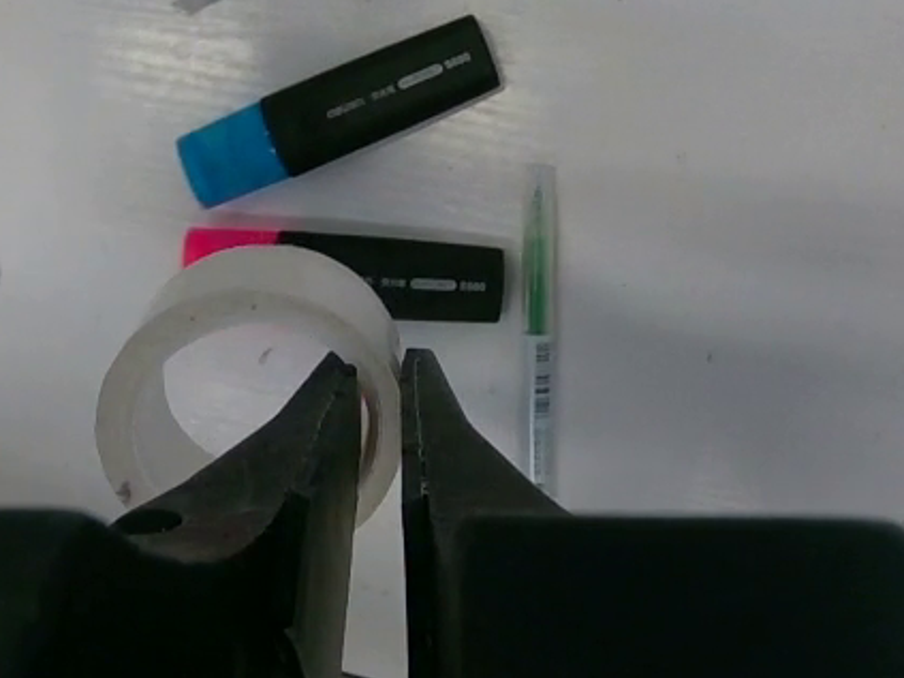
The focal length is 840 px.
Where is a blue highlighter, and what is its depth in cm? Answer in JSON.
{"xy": [343, 110], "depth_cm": 25.9}
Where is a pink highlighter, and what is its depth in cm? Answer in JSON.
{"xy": [428, 276], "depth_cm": 26.1}
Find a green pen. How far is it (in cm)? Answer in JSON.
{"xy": [539, 317], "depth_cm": 26.5}
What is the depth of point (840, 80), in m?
0.243
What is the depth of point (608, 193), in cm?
25.9
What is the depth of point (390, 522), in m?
0.286
